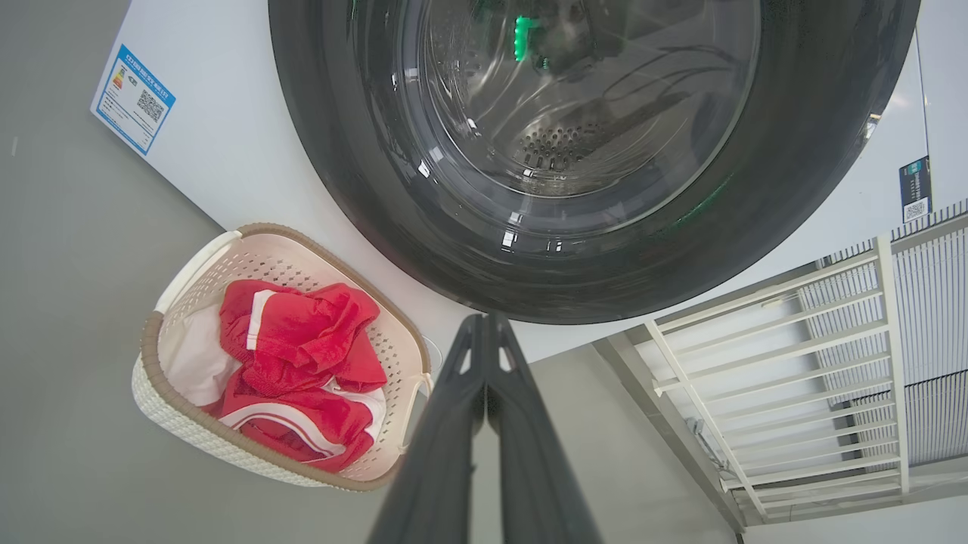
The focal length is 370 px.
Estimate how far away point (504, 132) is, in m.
0.39
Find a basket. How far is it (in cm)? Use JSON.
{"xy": [263, 251], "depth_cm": 42.7}
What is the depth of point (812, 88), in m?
0.27
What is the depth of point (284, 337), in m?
0.39
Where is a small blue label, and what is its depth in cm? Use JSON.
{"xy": [136, 103], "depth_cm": 40.2}
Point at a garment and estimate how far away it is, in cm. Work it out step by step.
Location: (304, 403)
Opposite edges: (236, 371), (386, 380)
Span in pixels = √((386 − 236)² + (380 − 371)²) = 150 px
Real span ≈ 16.1 cm
Depth = focal length × real span / span in pixels = 370 × 16.1 / 150 = 39.7 cm
